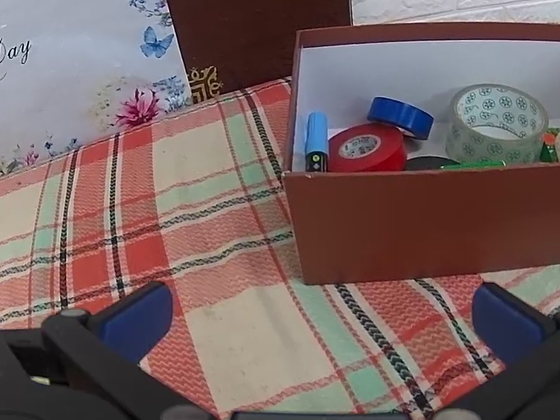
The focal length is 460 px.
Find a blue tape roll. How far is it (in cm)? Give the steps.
Pixel: (405, 116)
Edge pixels: (371, 105), (431, 128)
Size in the image = √((431 − 371)² + (128 − 105)²) = 64 px
True size ≈ 5.3 cm
Distance = focal length × true size / size in the image = 460 × 5.3 / 64 = 38.1 cm
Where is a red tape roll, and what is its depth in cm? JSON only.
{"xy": [364, 147], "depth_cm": 36.5}
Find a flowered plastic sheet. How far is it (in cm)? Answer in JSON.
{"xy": [35, 44], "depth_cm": 38.6}
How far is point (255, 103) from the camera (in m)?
0.471
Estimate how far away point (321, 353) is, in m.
0.263
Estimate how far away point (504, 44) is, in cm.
36.5
